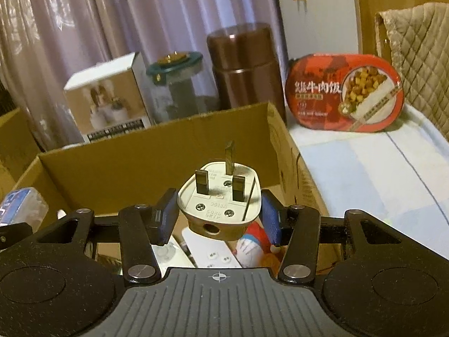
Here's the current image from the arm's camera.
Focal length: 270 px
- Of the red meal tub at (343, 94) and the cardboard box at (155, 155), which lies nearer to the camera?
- The cardboard box.
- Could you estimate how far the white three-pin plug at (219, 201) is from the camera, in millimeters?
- 132 mm.
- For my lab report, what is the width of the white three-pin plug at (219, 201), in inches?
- 1.9 in.
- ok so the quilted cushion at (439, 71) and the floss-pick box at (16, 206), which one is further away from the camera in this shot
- The quilted cushion.
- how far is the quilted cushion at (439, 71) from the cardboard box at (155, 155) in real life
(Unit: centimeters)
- 57.0 cm.
